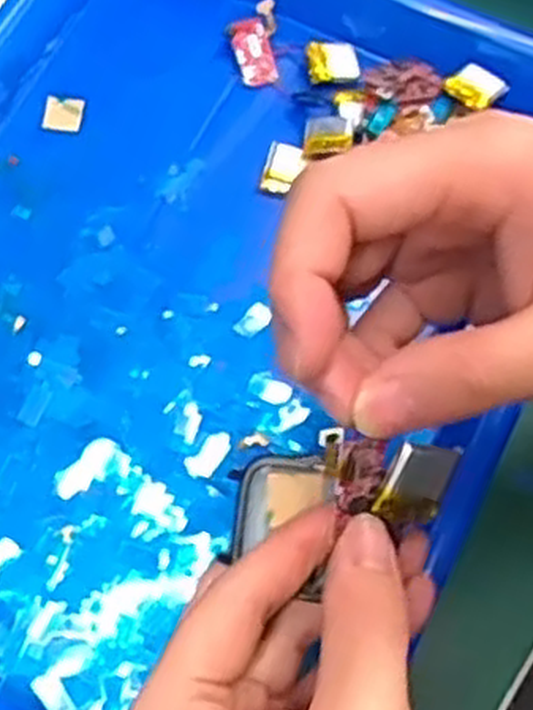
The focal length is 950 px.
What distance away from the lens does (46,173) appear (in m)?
0.387

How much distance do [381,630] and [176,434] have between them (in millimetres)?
140

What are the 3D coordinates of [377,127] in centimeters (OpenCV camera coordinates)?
(4.3, -9.0, 39.1)

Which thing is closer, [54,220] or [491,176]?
[491,176]

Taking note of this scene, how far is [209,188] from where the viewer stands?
390 mm

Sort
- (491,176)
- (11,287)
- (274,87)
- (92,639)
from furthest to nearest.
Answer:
(274,87) → (11,287) → (92,639) → (491,176)

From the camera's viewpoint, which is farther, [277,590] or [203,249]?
[203,249]

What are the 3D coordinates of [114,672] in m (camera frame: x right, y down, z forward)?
(-0.051, 0.108, 0.313)

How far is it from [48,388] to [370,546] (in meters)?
0.158

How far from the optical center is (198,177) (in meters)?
0.393

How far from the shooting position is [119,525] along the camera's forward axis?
1.087 ft

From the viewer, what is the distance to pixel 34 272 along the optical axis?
369mm

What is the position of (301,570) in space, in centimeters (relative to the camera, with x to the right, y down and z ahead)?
(0.9, 5.5, 24.3)

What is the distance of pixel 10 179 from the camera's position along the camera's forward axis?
0.384 m

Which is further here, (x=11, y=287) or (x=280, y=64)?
(x=280, y=64)

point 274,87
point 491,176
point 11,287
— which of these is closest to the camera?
point 491,176

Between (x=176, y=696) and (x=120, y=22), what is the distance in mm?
302

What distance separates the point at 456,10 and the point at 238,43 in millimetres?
89

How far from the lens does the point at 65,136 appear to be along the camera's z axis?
39.5cm

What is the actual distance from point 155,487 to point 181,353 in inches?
2.15

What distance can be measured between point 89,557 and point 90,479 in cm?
2.8

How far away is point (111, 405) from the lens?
0.351 m

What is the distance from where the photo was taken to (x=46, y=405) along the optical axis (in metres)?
0.347
